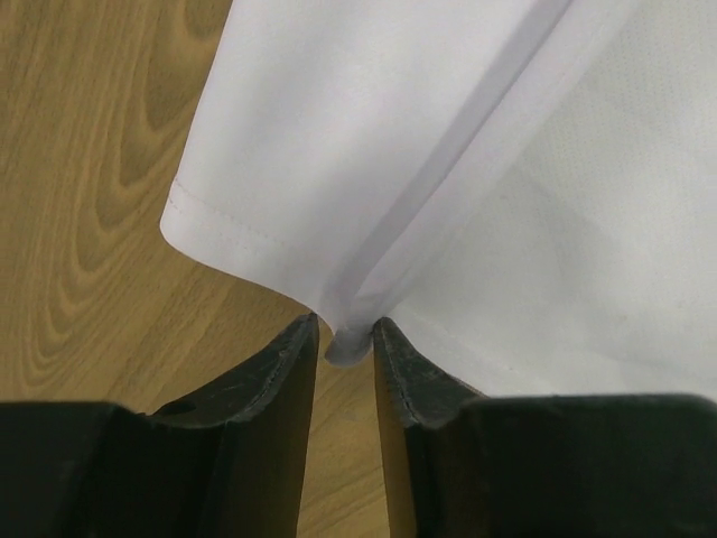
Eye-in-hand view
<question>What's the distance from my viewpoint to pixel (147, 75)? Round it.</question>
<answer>Approx. 15 cm</answer>
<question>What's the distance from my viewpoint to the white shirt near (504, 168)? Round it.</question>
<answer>Approx. 13 cm</answer>
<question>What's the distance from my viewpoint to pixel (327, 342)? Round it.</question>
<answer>Approx. 18 cm</answer>
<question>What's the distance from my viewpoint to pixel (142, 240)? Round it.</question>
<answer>Approx. 18 cm</answer>
